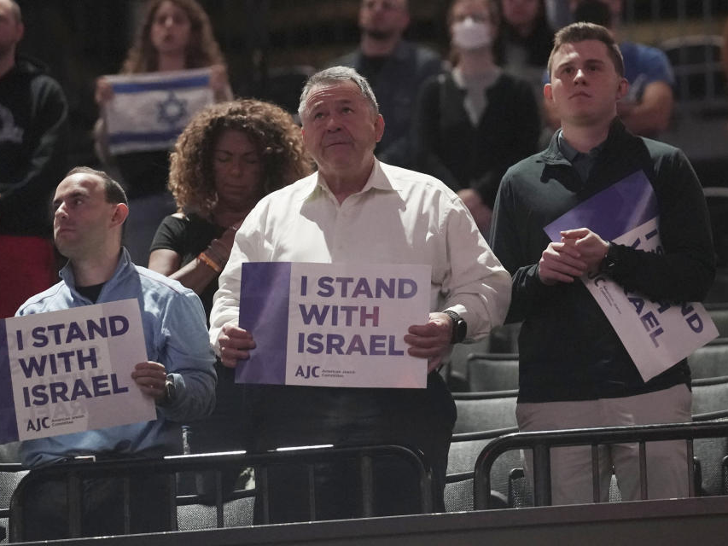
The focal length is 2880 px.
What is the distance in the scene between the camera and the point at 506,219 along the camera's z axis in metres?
9.29

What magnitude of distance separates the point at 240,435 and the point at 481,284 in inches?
59.0

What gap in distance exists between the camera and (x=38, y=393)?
837 centimetres

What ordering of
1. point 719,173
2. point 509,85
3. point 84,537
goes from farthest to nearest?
point 719,173
point 509,85
point 84,537

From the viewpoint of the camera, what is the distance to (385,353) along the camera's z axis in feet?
27.1

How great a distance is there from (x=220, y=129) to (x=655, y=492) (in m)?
2.65

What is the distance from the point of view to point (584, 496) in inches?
345

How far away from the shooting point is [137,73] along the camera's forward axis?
13.8 metres

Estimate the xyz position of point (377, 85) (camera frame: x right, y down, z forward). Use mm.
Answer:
(70, -965, 14820)

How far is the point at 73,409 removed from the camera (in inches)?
328

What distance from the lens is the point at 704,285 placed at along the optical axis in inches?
348

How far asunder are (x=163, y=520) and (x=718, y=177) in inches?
419

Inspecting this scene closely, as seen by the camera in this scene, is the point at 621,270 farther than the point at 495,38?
No

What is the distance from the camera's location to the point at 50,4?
59.6 feet

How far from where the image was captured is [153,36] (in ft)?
45.3

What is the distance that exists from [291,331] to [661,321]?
123 cm

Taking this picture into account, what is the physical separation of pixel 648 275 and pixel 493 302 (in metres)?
0.49

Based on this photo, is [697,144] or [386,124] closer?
[386,124]

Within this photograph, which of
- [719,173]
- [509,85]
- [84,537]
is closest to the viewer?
[84,537]

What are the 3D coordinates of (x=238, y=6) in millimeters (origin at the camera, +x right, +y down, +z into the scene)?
(-912, -1939, 20924)

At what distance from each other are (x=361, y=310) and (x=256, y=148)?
2.27 meters

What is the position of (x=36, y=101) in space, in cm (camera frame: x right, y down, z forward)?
(-139, -73, 1224)

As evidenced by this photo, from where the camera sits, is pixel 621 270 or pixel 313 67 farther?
pixel 313 67
